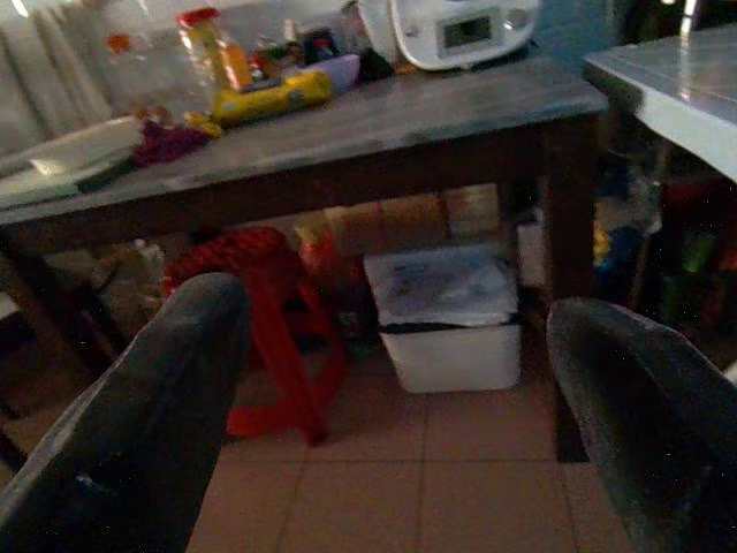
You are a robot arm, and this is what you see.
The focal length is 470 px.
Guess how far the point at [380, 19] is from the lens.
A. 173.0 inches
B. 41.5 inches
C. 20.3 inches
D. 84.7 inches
B
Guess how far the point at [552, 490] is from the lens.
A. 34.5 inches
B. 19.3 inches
A
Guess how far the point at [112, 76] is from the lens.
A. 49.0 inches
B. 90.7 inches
A
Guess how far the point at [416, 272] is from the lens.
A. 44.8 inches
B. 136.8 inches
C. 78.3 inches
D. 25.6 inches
A
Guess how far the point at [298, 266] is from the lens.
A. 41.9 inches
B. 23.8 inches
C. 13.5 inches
A
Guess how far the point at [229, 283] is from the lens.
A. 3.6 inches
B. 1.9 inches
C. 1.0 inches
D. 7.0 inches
A
